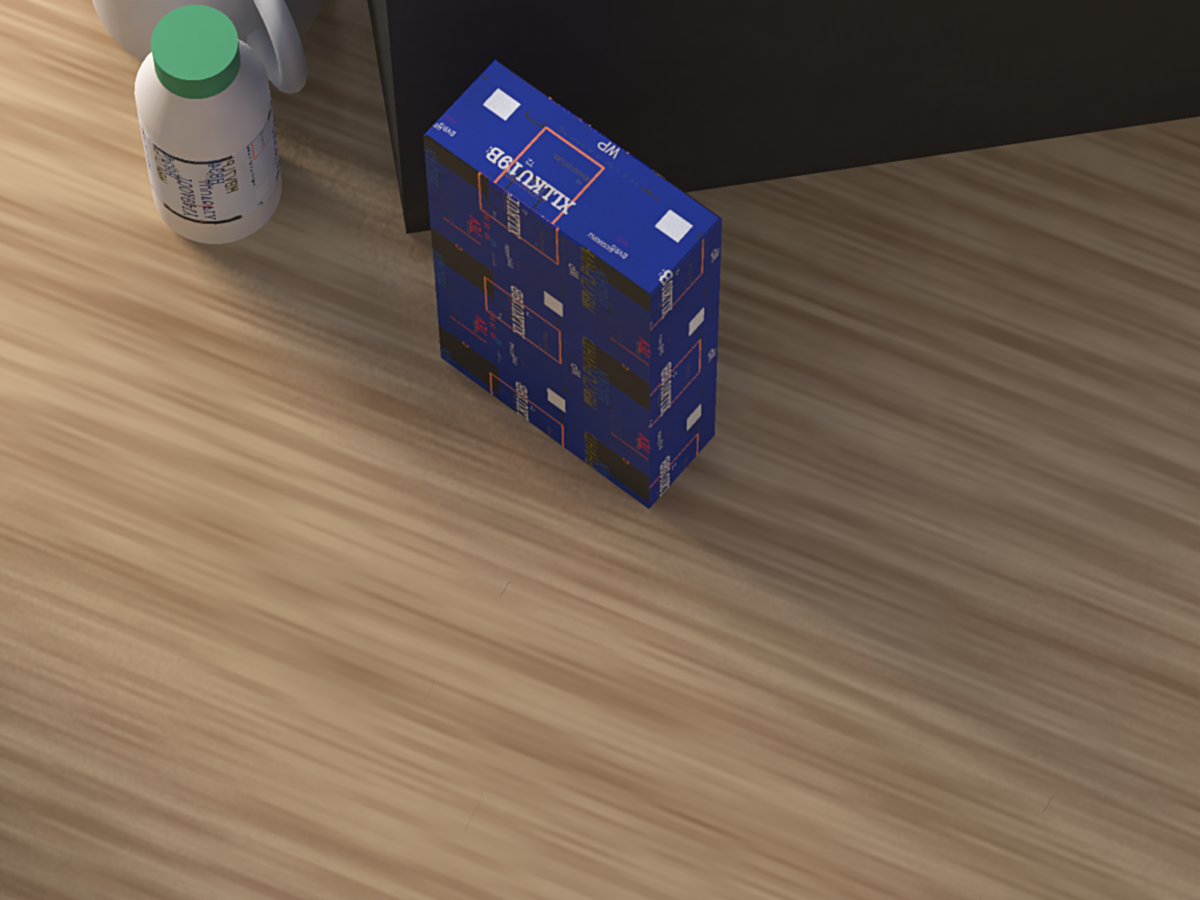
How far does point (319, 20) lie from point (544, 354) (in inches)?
7.91

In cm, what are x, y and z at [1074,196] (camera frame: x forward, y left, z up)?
(177.0, -17.1, 9.2)

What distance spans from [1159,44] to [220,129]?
33.3cm

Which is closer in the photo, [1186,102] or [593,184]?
[593,184]

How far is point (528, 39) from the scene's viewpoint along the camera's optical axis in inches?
65.19

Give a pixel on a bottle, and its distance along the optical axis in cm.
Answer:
(207, 128), 169.5 cm

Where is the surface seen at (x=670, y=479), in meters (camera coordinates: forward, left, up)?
(1.715, -0.025, -0.010)

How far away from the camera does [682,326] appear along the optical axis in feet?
5.31

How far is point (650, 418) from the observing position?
165.1 cm

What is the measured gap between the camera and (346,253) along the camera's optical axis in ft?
5.78

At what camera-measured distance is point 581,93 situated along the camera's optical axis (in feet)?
5.56

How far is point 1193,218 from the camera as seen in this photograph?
176.5cm

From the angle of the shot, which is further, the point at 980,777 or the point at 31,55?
the point at 31,55

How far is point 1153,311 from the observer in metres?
1.75

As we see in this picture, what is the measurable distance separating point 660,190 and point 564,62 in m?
0.10

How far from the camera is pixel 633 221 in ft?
5.19

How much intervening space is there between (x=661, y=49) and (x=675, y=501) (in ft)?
0.53
